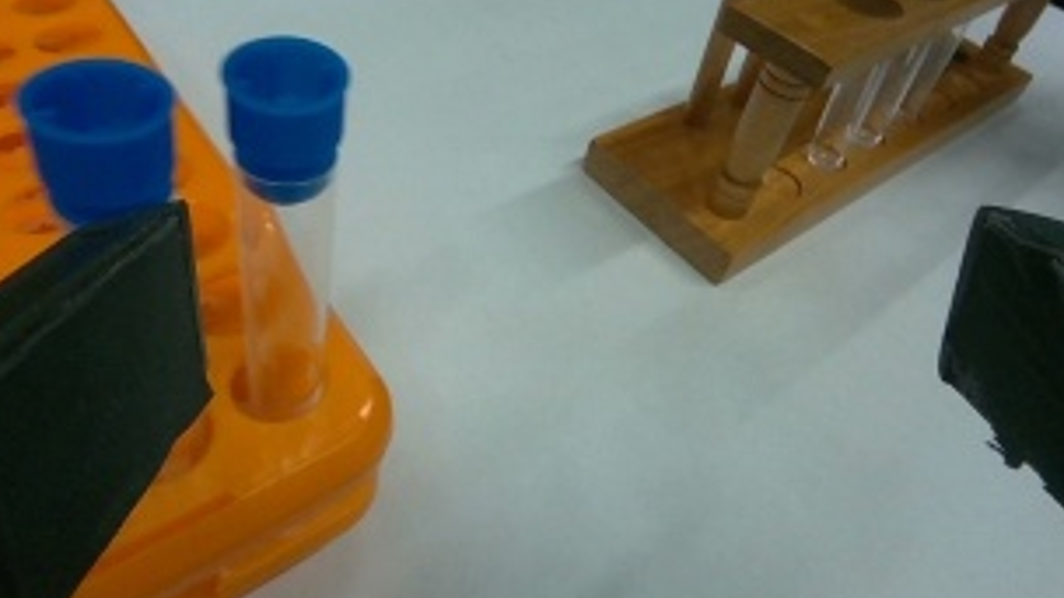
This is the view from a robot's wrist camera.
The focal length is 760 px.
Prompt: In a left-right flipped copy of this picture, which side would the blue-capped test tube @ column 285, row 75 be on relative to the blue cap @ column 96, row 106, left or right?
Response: left

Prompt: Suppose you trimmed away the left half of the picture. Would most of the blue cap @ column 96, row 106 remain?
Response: no

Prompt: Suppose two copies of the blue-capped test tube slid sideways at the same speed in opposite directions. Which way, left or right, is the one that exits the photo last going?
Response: right

